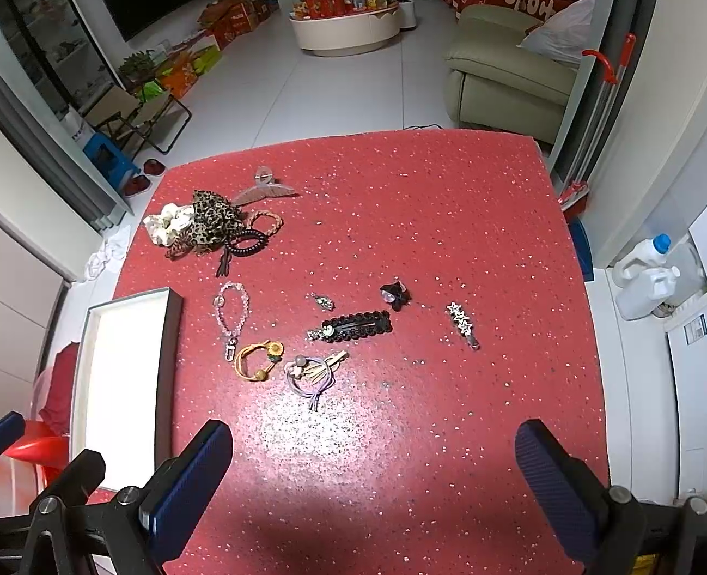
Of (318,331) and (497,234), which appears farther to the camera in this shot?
(497,234)

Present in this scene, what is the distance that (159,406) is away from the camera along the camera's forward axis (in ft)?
1.180

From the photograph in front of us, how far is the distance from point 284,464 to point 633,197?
1.059 metres

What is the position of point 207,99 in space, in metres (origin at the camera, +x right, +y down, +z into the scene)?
(-1.069, -1.398, 2.007)

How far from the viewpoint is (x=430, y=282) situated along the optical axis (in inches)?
16.20

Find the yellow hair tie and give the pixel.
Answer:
(258,361)

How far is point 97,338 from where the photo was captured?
1.504 feet

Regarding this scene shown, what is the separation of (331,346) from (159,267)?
344 millimetres

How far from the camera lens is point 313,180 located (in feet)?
1.744

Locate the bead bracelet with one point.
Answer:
[230, 315]

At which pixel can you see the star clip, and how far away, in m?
(462, 323), 0.371 m

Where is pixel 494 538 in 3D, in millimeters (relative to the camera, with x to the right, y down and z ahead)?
(148, 260, 257)

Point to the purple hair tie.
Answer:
(311,376)

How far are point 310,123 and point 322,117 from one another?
7.3 centimetres

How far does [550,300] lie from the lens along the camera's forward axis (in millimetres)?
374

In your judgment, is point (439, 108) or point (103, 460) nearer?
point (103, 460)

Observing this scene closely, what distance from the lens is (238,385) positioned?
15.13 inches

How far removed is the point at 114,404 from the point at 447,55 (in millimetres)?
1273

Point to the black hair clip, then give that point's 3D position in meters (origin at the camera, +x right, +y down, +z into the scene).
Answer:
(356, 326), at (0.003, 0.046, 0.392)

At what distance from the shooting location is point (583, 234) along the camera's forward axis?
998 millimetres

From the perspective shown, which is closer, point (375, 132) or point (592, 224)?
point (375, 132)

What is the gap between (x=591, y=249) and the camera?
0.968 meters
